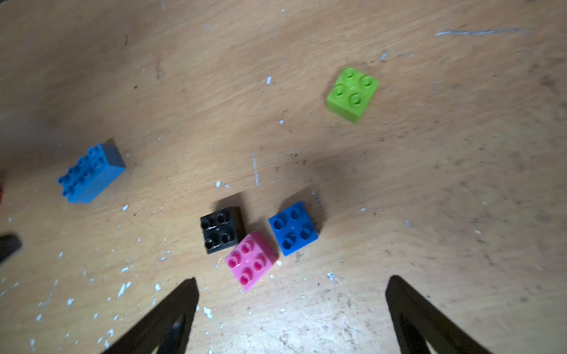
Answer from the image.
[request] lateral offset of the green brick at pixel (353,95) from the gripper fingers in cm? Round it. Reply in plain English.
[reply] Roughly 5 cm to the right for the green brick at pixel (353,95).
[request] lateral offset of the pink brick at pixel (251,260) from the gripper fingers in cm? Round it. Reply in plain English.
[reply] Roughly 3 cm to the left for the pink brick at pixel (251,260).
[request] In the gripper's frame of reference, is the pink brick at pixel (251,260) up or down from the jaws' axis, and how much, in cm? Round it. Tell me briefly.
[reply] Shift 4 cm down.
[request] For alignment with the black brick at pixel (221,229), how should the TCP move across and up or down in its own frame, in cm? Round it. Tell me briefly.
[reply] Move 6 cm to the left and 3 cm down.
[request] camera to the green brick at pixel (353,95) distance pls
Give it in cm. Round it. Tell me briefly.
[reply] It's 16 cm away.
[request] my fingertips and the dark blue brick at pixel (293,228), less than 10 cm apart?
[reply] yes
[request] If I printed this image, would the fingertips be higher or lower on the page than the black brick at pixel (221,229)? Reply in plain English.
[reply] The fingertips are lower in the image.
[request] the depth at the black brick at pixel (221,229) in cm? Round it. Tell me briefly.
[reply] 17 cm from the camera.
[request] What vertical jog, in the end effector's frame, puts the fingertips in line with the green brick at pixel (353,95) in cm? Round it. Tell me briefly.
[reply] Nudge it 7 cm up.
